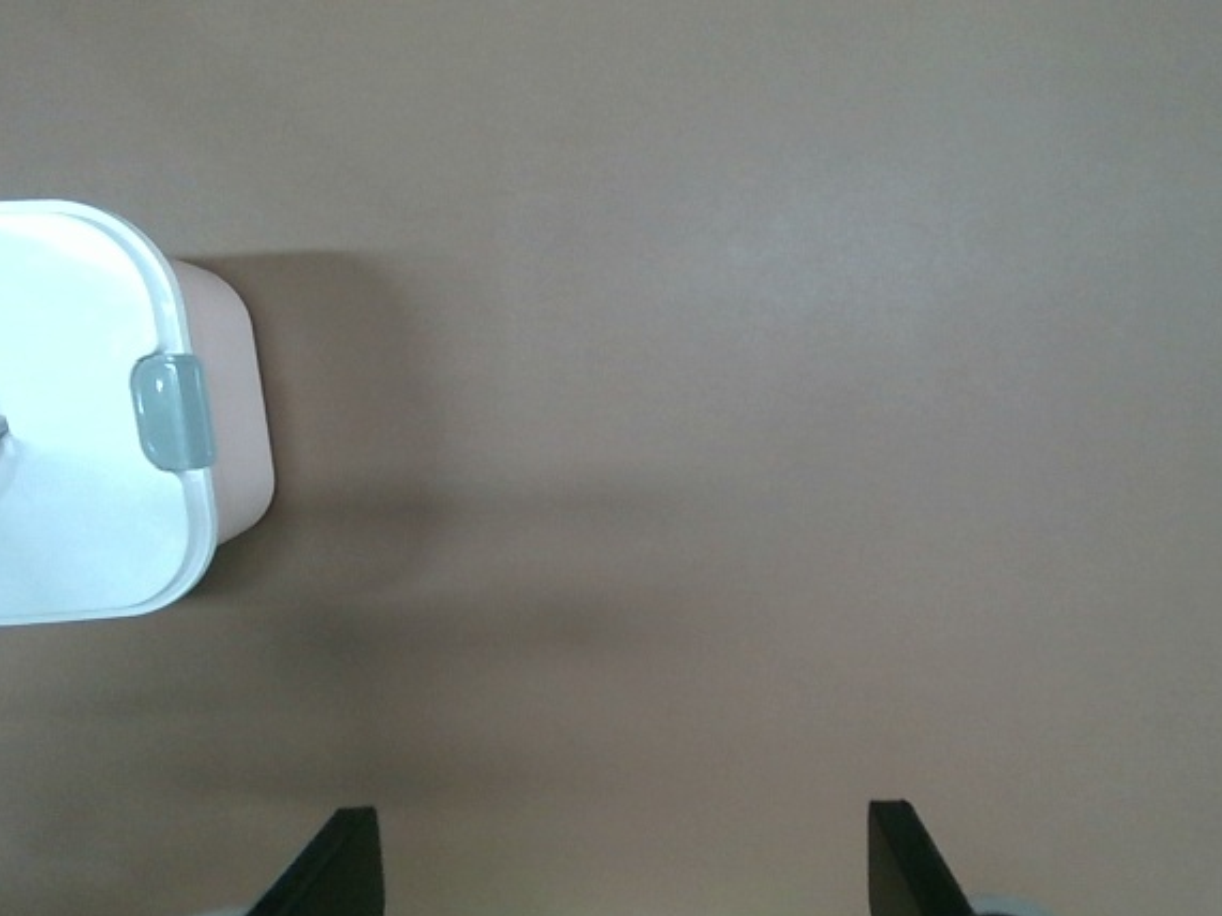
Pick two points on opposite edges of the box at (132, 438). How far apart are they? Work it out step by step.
Actual size: about 22.3 cm
Endpoints: (132, 227), (132, 613)
Apparent size = 613 - 227 = 386 px
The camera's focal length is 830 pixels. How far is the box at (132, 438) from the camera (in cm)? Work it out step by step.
Distance = focal length * actual size / apparent size = 830 * 22.3 / 386 = 48.0 cm
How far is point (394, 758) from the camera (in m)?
0.673
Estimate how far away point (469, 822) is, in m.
0.683
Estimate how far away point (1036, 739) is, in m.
0.662
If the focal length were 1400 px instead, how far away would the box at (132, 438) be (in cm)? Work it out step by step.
Distance = focal length * actual size / apparent size = 1400 * 22.3 / 386 = 80.9 cm
